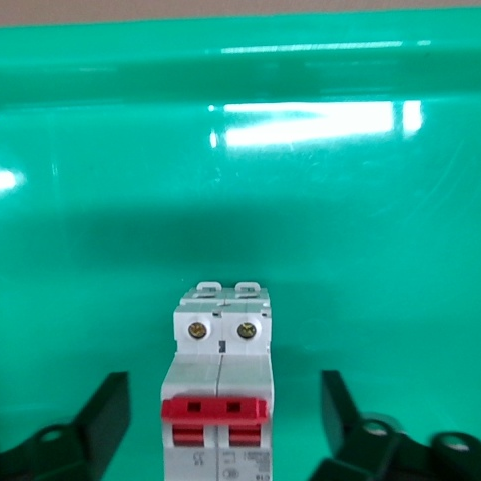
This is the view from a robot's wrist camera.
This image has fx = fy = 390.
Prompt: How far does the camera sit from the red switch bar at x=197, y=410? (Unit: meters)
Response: 0.122

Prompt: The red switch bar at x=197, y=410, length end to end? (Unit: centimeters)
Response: 3.3

